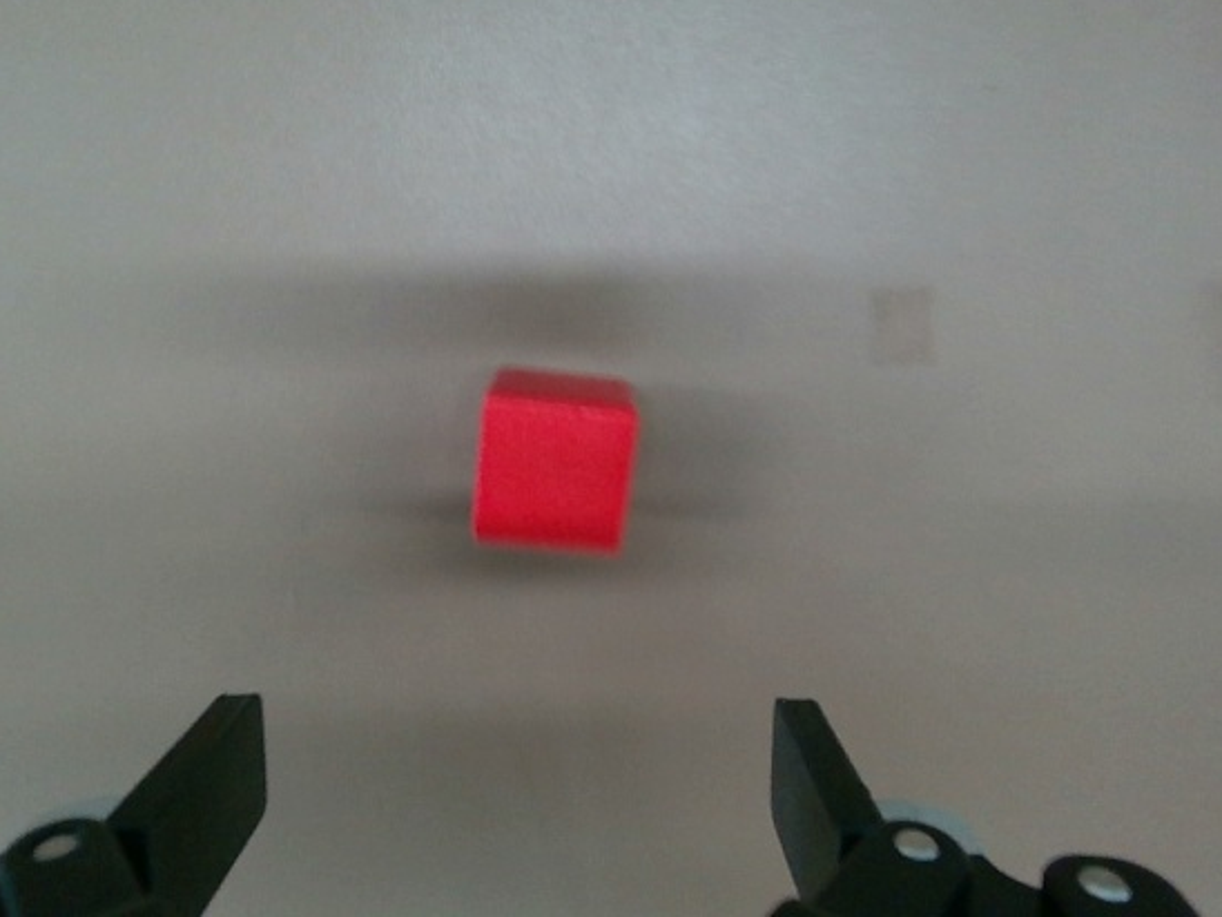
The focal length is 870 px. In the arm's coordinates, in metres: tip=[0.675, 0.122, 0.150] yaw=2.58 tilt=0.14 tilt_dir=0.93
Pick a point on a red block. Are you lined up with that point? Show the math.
Red block: pixel (556, 431)
Spot straight below the gripper: (546, 503)
Gap right in the image ≈ 0.004 m
Gap up in the image ≈ 0.024 m
Image right, in the arm's axes = (cos(yaw), sin(yaw)) = (cos(2.58), sin(2.58)) = (-0.846, 0.533)
Image up, in the arm's axes = (-sin(yaw), cos(yaw)) = (-0.533, -0.846)
Move = gap right × image right + gap up × image up = 0.004 × (-0.846, 0.533) + 0.024 × (-0.533, -0.846) = (-0.016, -0.018) m
New position = tip + move = (0.675, 0.122) + (-0.016, -0.018) = (0.659, 0.104) m
Distance to move = √((-0.016)² + (-0.018)²) = 0.024 m
Lined up (within 0.02 m)? 0.024 ≥ 0.02, so no
